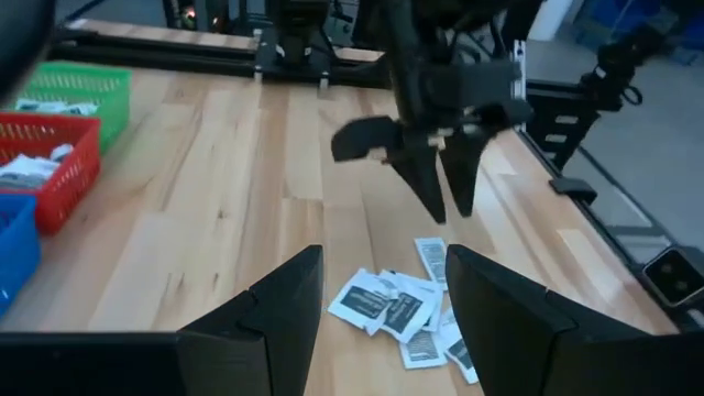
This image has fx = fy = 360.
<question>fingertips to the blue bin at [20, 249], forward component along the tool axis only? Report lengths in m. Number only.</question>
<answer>0.129</answer>
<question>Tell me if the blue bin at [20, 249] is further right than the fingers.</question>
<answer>no</answer>
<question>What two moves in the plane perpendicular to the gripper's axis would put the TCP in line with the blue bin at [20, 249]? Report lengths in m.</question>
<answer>0.250 to the left and 0.063 down</answer>
